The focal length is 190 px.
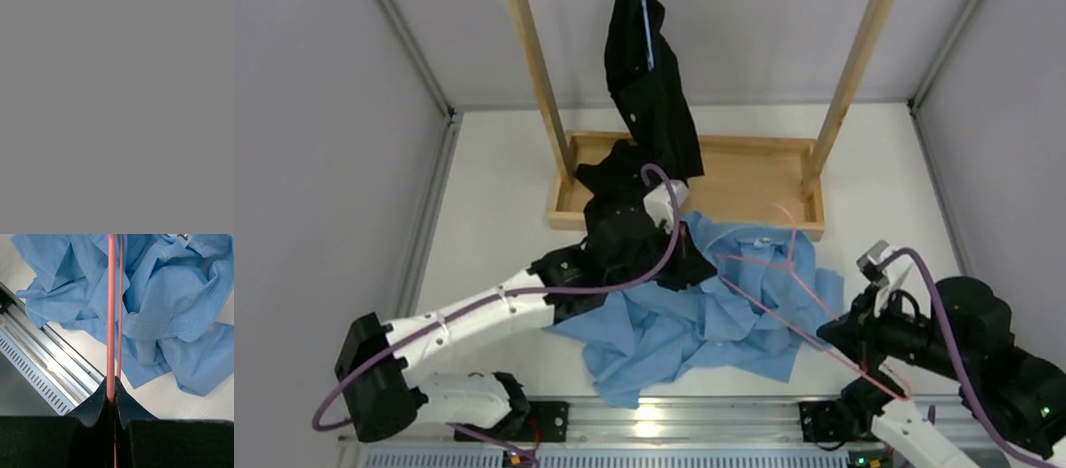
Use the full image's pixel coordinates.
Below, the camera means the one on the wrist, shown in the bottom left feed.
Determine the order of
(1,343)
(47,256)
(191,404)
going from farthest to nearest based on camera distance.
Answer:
(1,343)
(47,256)
(191,404)

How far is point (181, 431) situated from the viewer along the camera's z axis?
3.2 centimetres

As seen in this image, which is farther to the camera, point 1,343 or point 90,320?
point 1,343

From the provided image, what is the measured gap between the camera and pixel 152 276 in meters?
0.25

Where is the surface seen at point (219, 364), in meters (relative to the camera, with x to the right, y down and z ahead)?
(0.178, 0.023, 0.331)

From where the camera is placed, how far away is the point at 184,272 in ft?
0.83

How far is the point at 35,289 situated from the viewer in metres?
0.45

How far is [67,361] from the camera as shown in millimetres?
441

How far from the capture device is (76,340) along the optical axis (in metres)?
0.45

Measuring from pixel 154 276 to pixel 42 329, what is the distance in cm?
32.7

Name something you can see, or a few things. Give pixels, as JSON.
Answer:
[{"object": "hanger", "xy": [110, 307]}]

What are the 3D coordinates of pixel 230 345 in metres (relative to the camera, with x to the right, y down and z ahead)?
(0.202, -0.010, 0.339)

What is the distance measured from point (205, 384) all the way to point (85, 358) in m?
0.25

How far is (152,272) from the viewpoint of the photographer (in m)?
0.25

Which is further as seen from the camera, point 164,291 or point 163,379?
point 163,379

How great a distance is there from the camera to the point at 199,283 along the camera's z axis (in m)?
0.25

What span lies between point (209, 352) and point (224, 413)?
4.79 inches

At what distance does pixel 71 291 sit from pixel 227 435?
17.87 inches
